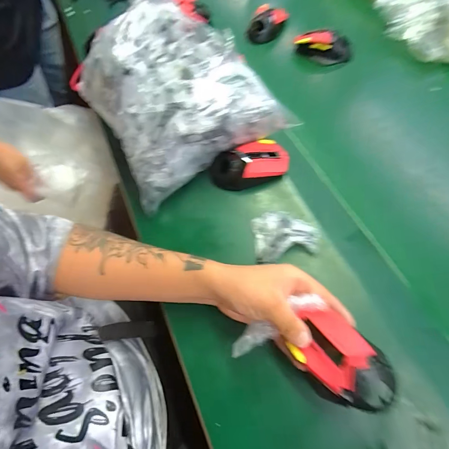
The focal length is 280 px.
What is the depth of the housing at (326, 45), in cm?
58.2
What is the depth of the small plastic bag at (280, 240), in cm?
40.4
